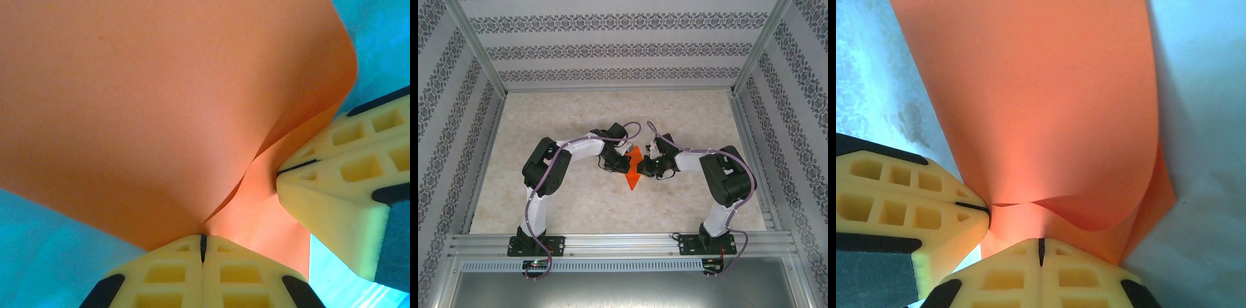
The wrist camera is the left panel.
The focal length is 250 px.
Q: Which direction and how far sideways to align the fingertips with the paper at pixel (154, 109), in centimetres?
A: 1.3 cm left.
